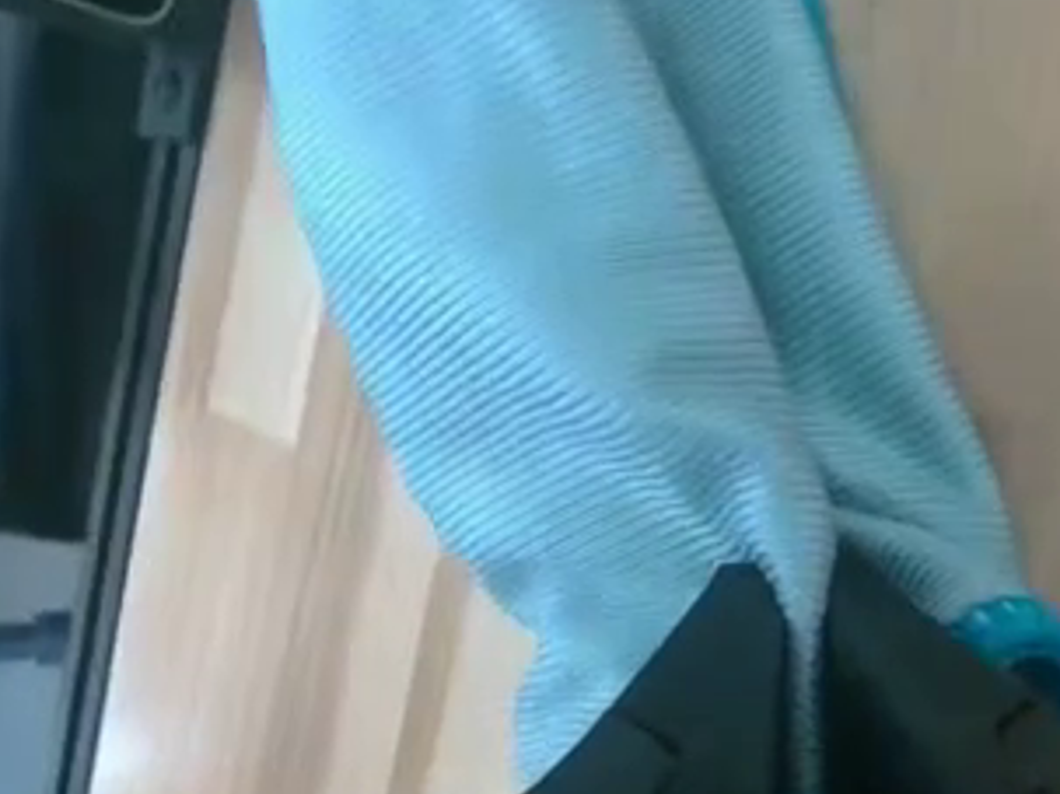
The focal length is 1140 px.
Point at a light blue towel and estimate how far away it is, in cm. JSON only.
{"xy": [652, 372], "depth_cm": 10.9}
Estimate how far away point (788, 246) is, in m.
0.122
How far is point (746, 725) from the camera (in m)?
0.072
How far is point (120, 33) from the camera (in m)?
0.210
